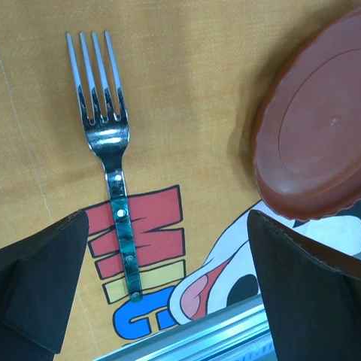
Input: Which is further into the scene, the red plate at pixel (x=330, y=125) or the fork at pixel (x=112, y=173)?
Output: The red plate, it's more distant.
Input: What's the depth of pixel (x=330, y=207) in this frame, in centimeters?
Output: Depth: 28.1 centimeters.
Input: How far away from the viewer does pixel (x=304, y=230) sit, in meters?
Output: Around 0.319 meters.
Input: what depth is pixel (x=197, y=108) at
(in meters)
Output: 0.189 meters or so.
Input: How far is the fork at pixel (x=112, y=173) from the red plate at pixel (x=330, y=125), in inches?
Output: That's roughly 7.0 inches.
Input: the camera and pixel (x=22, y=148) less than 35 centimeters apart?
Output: Yes
